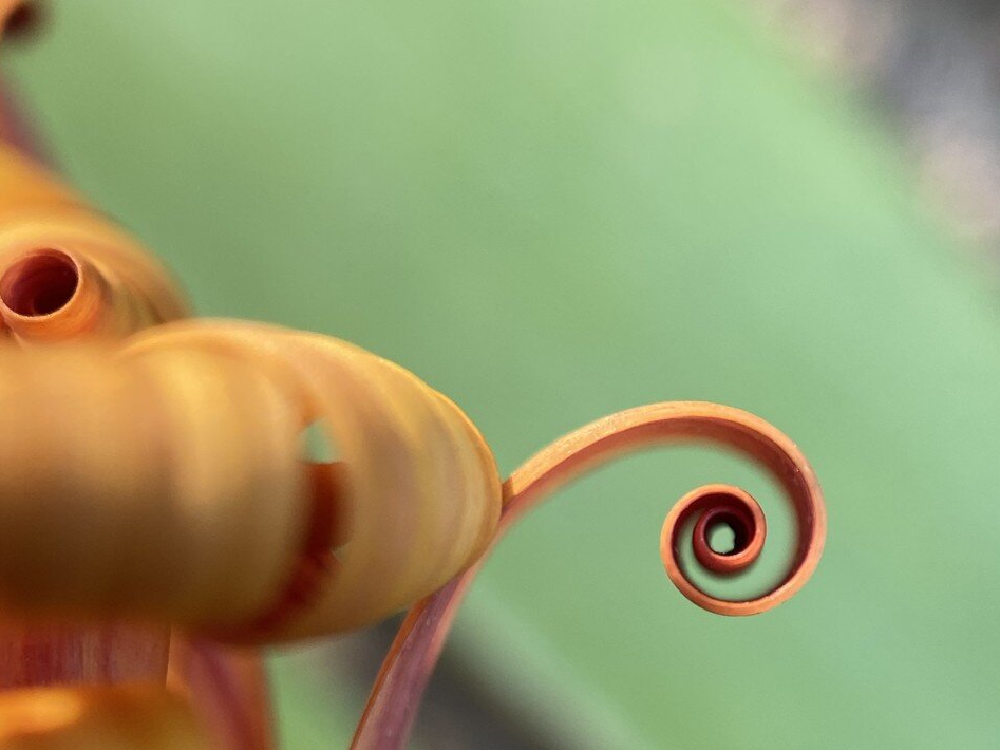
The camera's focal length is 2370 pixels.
Seen from the camera, the curled leaf tip seen at column 705, row 509 lies at a depth of 4 inches.
Looking through the camera, the pale yellow petal-like coil seen at column 372, row 474 is about 3 inches away.
The 3D distance between point column 125, row 653 and the curled leaf tip seen at column 705, row 509 comes to 1 inch.
Looking through the camera, point column 383, row 528 is about 3 inches away.
